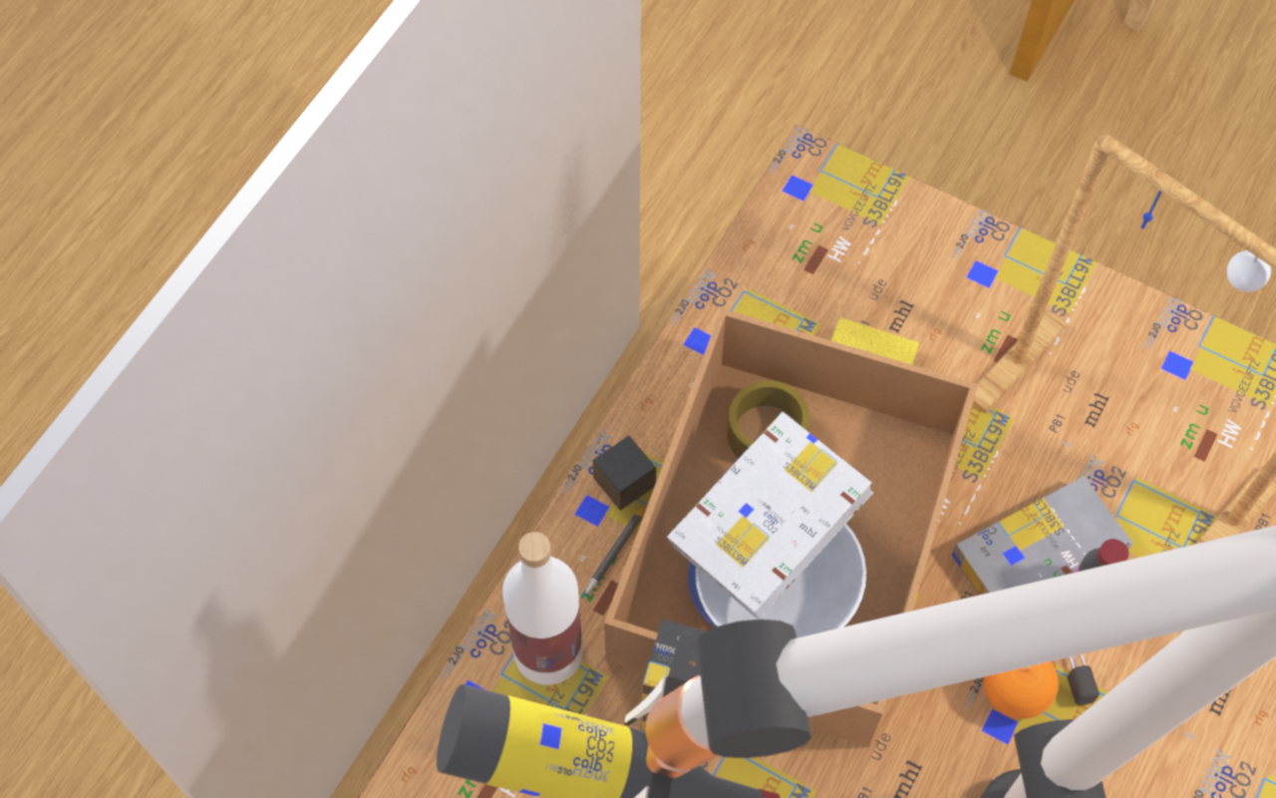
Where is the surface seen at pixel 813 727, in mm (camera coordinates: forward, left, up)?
(1903, -189, -354)

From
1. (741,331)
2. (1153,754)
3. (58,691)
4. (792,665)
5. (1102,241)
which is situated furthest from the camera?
(1102,241)

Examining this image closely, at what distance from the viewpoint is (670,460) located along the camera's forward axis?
6.310 feet

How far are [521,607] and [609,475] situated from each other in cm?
27.6

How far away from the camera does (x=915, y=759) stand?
1.893 metres

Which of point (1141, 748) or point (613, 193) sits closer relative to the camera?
point (1141, 748)

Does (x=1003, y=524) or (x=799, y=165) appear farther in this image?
(x=799, y=165)

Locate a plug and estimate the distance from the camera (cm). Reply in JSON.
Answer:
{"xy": [1082, 682], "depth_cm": 189.8}

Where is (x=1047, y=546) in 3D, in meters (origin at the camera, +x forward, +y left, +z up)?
(1.971, -0.456, -0.164)

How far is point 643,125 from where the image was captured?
10.478 ft

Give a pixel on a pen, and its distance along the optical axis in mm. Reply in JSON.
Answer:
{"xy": [616, 549], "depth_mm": 1994}

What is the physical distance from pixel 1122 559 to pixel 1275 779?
300 mm

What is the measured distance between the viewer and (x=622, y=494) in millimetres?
1989

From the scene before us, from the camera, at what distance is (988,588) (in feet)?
6.391

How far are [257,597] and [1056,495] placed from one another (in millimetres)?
914

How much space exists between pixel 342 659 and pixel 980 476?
90.5cm

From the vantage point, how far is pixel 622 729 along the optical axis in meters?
1.520

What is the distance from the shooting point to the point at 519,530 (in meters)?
2.829

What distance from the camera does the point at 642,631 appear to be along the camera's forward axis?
6.013 ft
